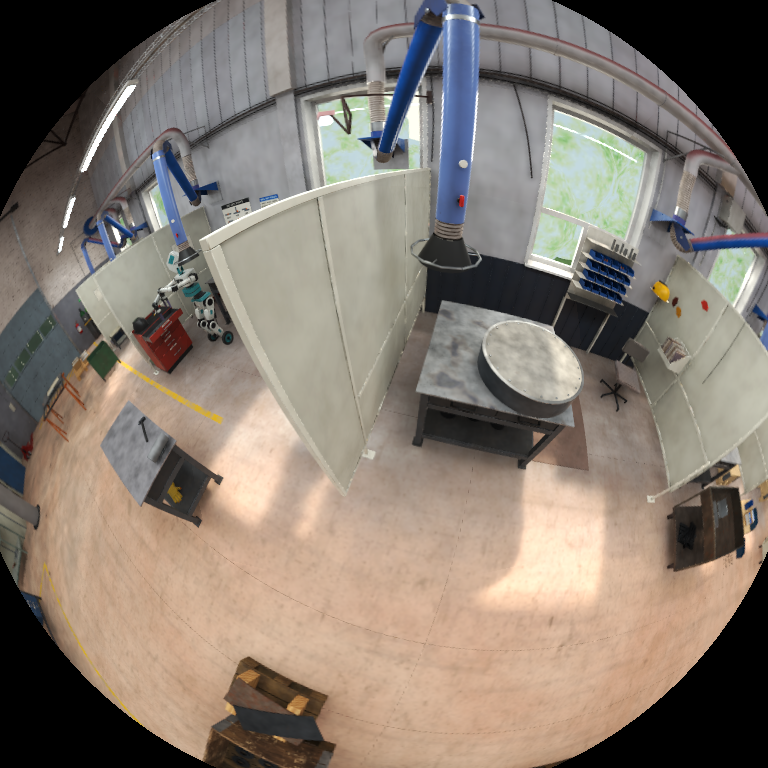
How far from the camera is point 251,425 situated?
2373mm

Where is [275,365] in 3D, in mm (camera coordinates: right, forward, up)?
(-315, 686, 54)

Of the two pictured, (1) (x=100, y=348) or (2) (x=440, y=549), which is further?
(1) (x=100, y=348)

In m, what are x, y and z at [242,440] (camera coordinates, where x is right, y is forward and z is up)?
(-1.446, 2.259, -0.577)

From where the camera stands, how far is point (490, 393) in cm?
153.4

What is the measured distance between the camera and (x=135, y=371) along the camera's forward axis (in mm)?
3098

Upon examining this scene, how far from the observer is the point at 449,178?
814 mm

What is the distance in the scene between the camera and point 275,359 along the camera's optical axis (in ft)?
2.23

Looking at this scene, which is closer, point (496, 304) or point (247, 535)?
point (247, 535)

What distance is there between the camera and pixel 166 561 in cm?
134.9

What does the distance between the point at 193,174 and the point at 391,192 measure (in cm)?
364.6

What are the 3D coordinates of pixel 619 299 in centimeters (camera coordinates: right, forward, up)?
(286.3, 199.3, 102.7)

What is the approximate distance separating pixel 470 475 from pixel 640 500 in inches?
83.80

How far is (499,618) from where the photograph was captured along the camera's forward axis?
1.16m

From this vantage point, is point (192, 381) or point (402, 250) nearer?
point (402, 250)

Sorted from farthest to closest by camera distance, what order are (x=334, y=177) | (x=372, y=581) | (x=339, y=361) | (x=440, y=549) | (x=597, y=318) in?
(x=334, y=177) > (x=597, y=318) > (x=440, y=549) > (x=372, y=581) > (x=339, y=361)

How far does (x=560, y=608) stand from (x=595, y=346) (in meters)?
3.35

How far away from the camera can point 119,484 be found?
1.77m

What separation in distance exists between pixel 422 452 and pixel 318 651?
6.343ft

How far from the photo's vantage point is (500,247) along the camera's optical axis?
2.41 meters

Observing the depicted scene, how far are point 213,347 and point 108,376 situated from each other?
336.9 centimetres

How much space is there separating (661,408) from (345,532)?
369.1 cm

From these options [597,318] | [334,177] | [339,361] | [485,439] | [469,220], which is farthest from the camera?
[334,177]
